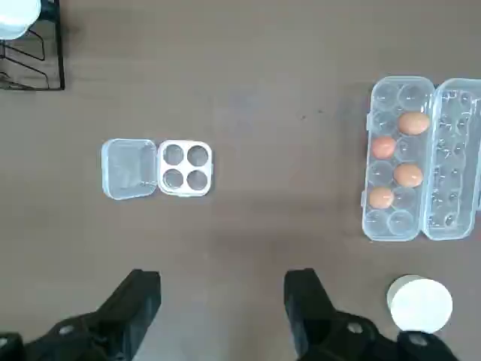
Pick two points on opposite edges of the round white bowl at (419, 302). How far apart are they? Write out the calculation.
Actual span ≈ 12.8 cm
Edges: (386, 300), (453, 307)
Span in pixels = √((453 - 386)² + (307 - 300)²) = 67 px
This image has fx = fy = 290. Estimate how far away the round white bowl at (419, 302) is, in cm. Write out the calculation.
Depth = focal length × actual span / span in pixels = 290 × 12.8 / 67 = 55.4 cm
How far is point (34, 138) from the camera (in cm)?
58.1
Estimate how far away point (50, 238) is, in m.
0.610
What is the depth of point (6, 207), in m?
0.604
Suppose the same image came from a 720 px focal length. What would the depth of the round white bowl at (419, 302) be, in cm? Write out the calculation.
Depth = focal length × actual span / span in pixels = 720 × 12.8 / 67 = 137.6 cm
